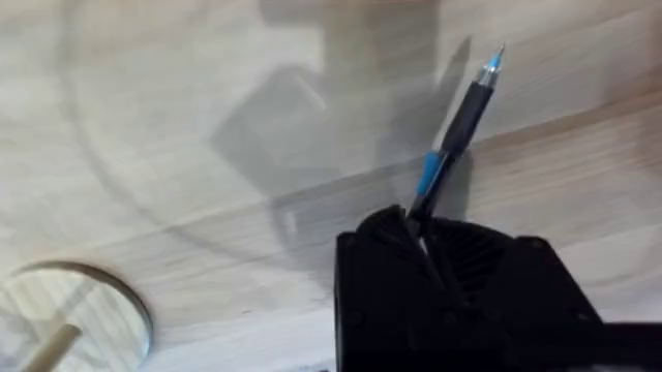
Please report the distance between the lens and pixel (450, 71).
8.0 inches
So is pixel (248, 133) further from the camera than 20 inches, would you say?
no
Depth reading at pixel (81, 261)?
9.5 inches
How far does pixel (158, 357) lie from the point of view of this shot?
10.9 inches
